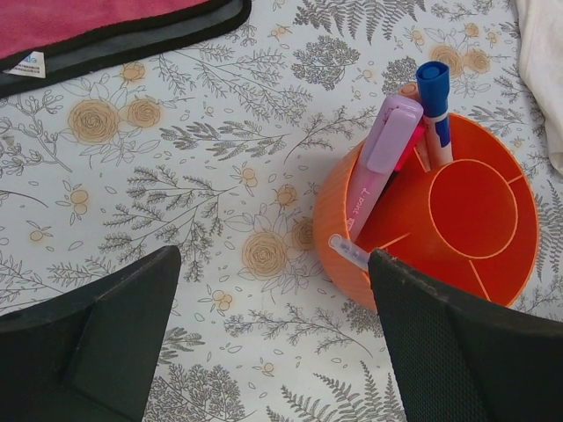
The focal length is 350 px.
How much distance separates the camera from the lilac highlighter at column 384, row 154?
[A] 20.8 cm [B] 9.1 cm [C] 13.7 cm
A
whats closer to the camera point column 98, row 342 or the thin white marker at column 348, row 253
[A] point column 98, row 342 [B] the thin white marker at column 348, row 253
A
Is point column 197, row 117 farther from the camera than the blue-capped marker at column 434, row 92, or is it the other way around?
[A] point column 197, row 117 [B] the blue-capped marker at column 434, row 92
A
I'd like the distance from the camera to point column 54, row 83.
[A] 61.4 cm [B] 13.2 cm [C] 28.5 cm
C
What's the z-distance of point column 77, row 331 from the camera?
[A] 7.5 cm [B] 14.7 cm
A
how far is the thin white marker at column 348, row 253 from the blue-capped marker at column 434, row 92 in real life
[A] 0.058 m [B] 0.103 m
B
